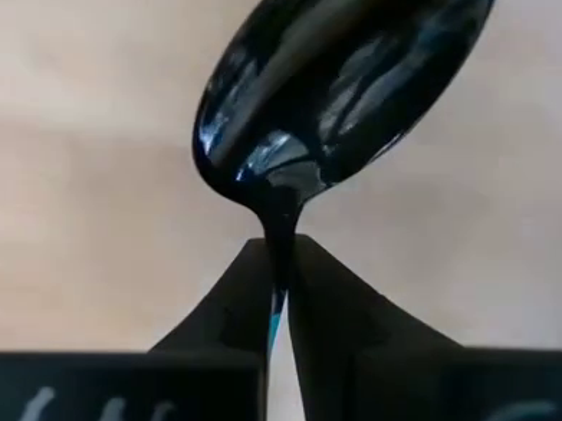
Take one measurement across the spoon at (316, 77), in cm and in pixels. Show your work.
Physical size ~ 4.0 cm
Endpoints: (243, 26), (402, 137)
Size in the image = sqrt((402 - 243)**2 + (137 - 26)**2) = 194 px
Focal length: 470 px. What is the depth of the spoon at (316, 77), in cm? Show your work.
Distance = focal length * physical size / size in the image = 470 * 4.0 / 194 = 9.7 cm
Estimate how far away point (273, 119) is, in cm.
9.3
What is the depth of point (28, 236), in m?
0.173
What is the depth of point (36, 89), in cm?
13.5
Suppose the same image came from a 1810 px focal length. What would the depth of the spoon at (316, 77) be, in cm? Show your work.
Distance = focal length * physical size / size in the image = 1810 * 4.0 / 194 = 37.3 cm
